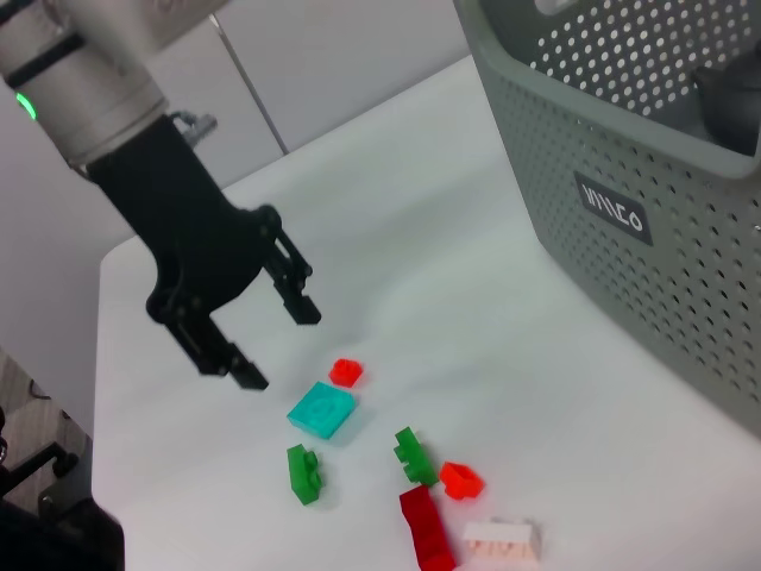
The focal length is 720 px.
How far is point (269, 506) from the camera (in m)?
0.41
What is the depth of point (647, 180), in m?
0.28
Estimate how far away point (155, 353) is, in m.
0.59
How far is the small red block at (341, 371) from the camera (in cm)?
47.2
